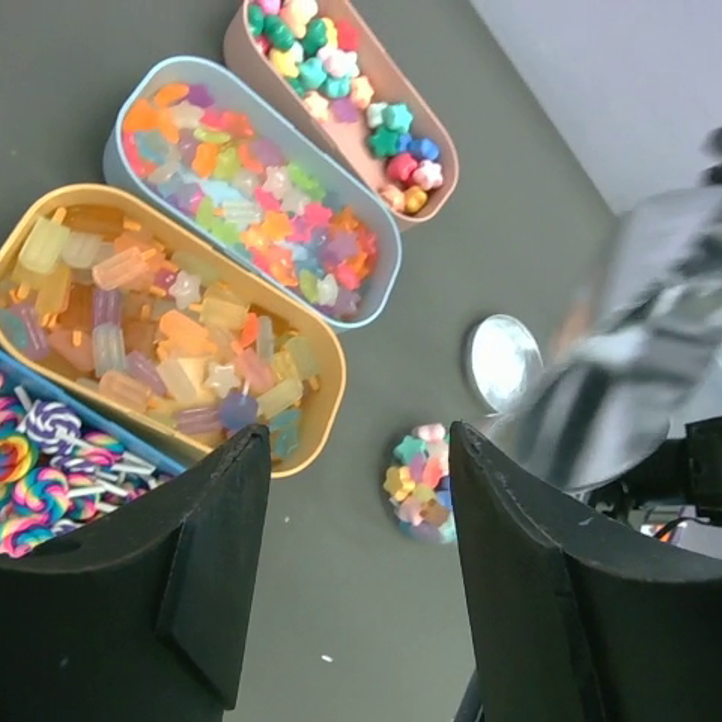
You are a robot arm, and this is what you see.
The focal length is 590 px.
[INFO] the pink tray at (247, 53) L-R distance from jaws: Left by 7 centimeters.
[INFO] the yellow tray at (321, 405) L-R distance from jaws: Left by 2 centimeters.
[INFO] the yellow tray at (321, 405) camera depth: 36 centimeters.
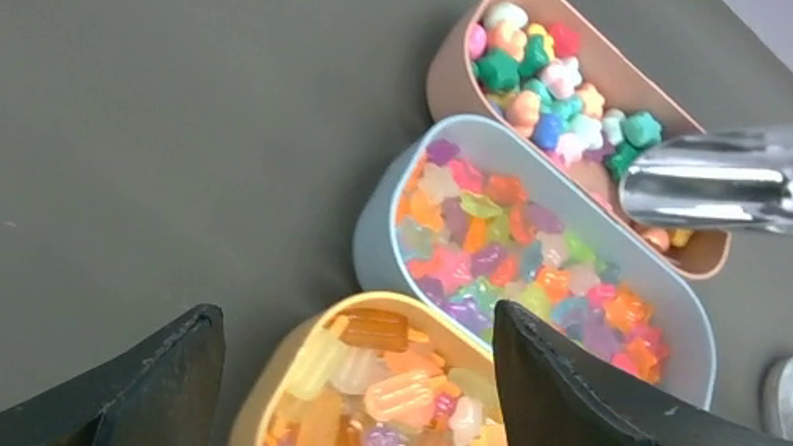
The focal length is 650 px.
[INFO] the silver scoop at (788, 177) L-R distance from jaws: Right by 22 centimeters.
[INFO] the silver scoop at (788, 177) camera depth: 33 centimeters.
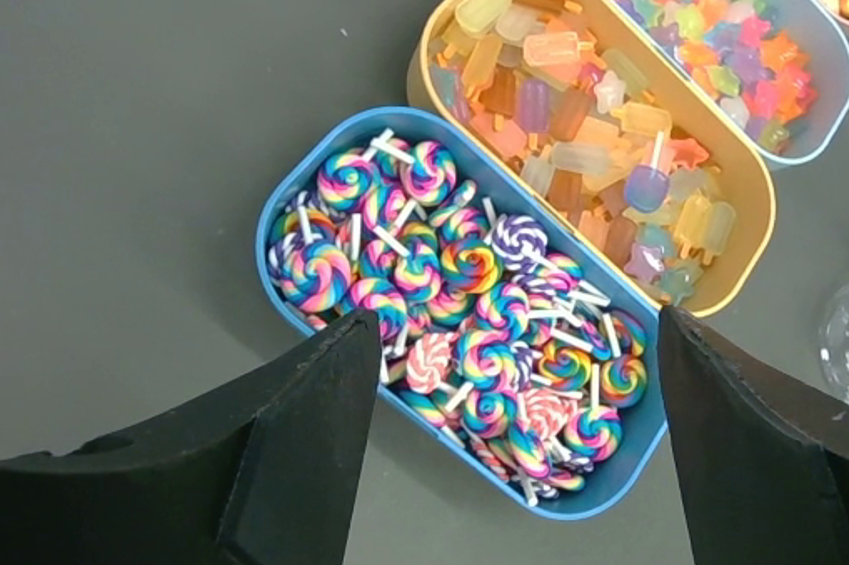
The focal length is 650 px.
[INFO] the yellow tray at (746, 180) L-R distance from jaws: Right by 12 centimeters.
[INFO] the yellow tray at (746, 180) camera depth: 34 centimeters.
